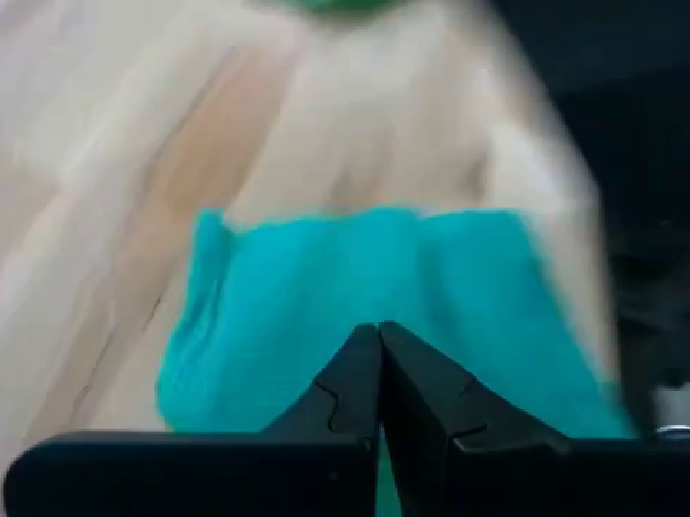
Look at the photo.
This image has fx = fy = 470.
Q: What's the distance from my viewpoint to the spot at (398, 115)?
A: 7.6 in
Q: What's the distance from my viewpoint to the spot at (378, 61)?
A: 8.1 in
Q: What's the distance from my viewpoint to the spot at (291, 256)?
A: 5.5 in
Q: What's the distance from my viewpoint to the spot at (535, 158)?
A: 8.3 in
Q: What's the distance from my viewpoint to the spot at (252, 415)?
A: 4.5 in
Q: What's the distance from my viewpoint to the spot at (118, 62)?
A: 6.2 in
